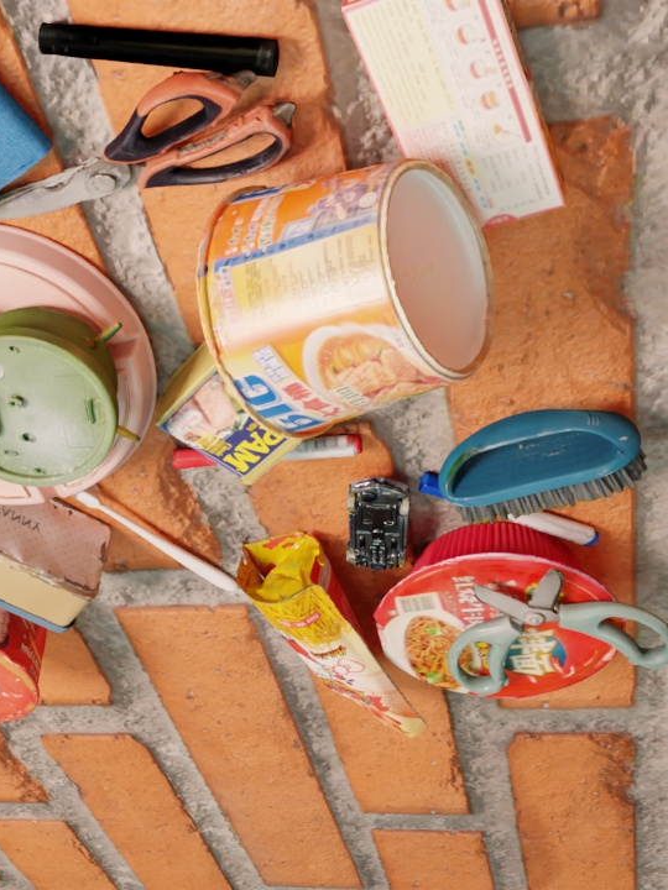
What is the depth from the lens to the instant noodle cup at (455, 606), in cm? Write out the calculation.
Opposite edges: (381, 599), (616, 599)
Physical span across the line of sight ≈ 18.8 cm
Apparent span = 616 − 381 = 235 px
Focal length ≈ 1140 px
Distance from the camera = focal length × physical span / apparent span = 1140 × 18.8 / 235 = 91.2 cm
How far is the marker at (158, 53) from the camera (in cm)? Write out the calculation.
Opposite edges: (38, 41), (279, 58)
Physical span across the line of sight ≈ 13.2 cm
Apparent span = √((279 − 38)² + (58 − 41)²) = 242 px
Distance from the camera = focal length × physical span / apparent span = 1140 × 13.2 / 242 = 62.2 cm
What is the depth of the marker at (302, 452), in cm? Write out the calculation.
Opposite edges: (172, 460), (362, 444)
Physical span across the line of sight ≈ 14.2 cm
Apparent span = √((362 − 172)² + (460 − 444)²) = 191 px
Distance from the camera = focal length × physical span / apparent span = 1140 × 14.2 / 191 = 84.8 cm
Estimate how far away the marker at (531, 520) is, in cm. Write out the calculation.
Opposite edges: (419, 480), (598, 539)
Physical span across the line of sight ≈ 14.3 cm
Apparent span = √((598 − 419)² + (539 − 480)²) = 188 px
Distance from the camera = focal length × physical span / apparent span = 1140 × 14.3 / 188 = 86.7 cm
